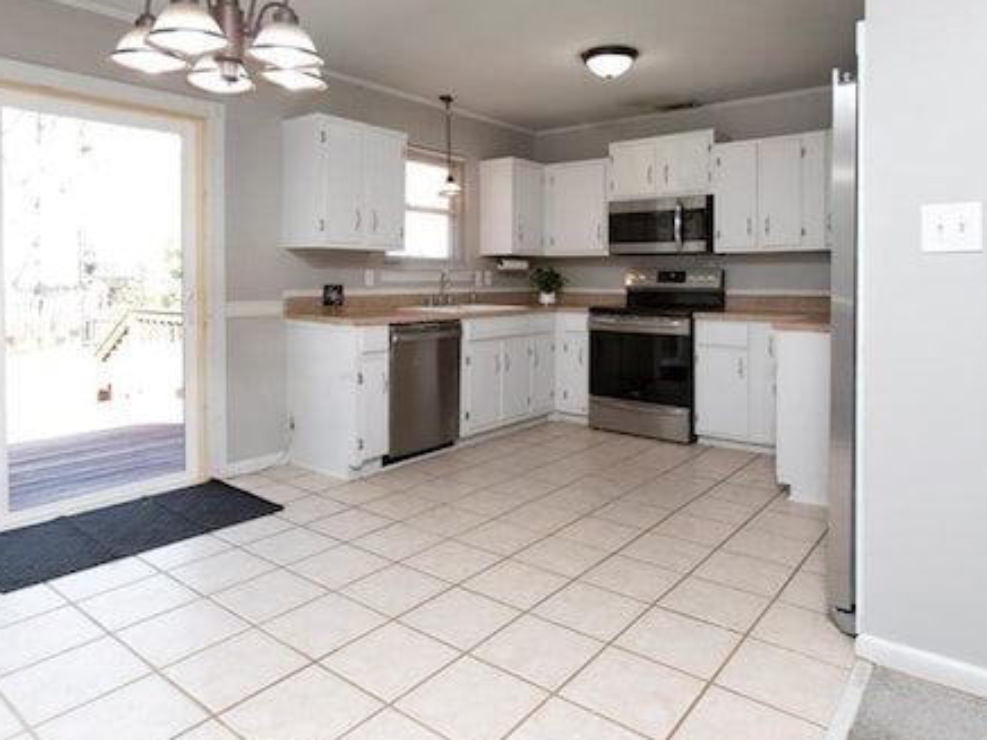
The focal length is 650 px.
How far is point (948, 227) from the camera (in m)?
1.92
